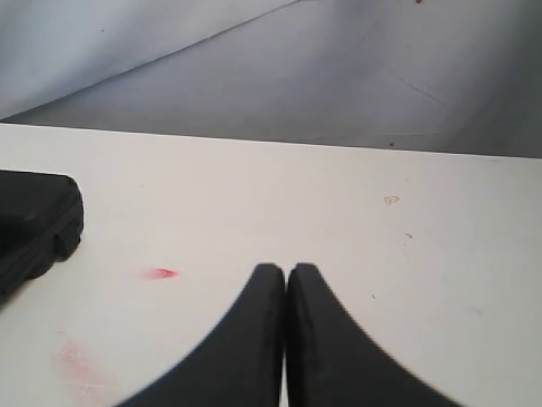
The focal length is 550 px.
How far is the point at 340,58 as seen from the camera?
93.4 cm

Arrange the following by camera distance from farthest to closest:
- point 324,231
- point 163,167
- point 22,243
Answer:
point 163,167 → point 324,231 → point 22,243

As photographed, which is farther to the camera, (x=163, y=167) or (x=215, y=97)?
(x=215, y=97)

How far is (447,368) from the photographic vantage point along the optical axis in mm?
387

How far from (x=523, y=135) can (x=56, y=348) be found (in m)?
0.882

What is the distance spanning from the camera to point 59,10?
0.918 metres

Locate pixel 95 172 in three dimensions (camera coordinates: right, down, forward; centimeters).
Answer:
(-20.3, -3.6, 63.8)

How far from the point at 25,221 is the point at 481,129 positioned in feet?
2.663

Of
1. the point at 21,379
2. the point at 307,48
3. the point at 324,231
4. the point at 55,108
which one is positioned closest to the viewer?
the point at 21,379

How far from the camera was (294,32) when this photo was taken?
914 mm

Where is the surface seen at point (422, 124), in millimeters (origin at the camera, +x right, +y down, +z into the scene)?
(276, -144, 993)

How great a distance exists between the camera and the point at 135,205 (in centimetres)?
57.2

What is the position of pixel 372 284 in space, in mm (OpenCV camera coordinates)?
(85, 68, 465)

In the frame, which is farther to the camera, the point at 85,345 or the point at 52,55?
the point at 52,55

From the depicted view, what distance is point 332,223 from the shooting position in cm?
54.8

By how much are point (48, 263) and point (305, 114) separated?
24.41 inches

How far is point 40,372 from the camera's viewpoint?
378mm

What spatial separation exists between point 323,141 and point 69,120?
47.5 centimetres

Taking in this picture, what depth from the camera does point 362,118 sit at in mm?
995

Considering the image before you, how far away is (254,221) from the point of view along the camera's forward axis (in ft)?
1.805

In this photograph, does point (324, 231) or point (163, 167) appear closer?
point (324, 231)

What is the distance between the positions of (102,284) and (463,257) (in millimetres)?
317

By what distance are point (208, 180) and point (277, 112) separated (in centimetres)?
40.3
